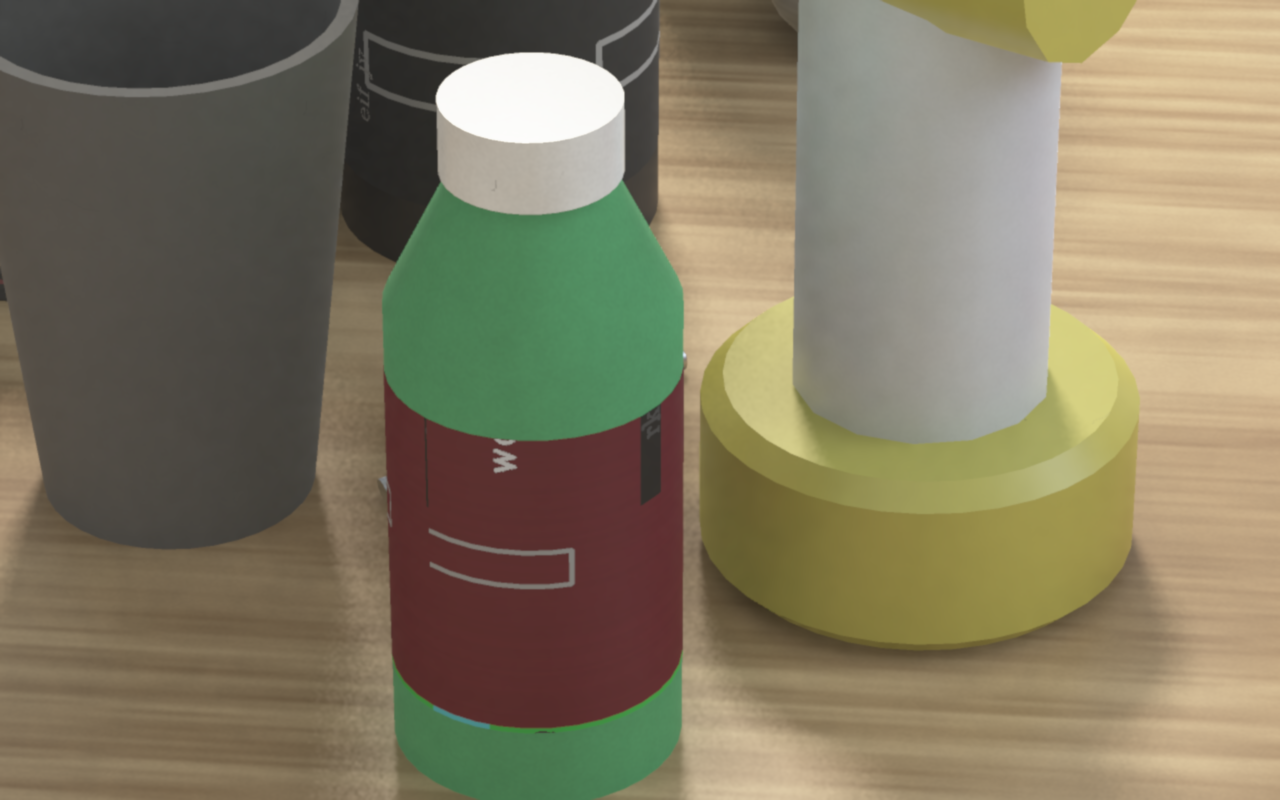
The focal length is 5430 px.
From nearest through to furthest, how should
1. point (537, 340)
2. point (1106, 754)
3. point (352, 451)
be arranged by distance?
point (537, 340) < point (1106, 754) < point (352, 451)

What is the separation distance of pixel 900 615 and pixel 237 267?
13.0 centimetres

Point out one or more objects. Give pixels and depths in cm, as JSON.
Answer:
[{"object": "bottle", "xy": [534, 449], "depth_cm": 87.2}]

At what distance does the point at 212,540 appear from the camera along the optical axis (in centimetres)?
97.6

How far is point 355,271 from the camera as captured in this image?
1060 mm

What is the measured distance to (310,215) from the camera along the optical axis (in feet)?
3.11

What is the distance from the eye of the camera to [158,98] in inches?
36.05

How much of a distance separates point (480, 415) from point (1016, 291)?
0.363 ft

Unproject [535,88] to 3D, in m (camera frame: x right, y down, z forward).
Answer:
(-0.017, -0.050, 0.869)

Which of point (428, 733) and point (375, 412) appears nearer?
point (428, 733)

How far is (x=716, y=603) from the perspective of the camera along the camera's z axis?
3.154ft

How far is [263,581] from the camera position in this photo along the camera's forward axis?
96.7 cm

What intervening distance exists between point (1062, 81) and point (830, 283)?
206 mm

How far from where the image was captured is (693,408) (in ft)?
3.34

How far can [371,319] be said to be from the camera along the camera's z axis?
3.427ft

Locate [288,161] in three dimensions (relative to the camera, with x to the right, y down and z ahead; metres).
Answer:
(-0.061, -0.041, 0.936)

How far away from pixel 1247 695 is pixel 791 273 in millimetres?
162

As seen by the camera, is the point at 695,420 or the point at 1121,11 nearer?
the point at 1121,11
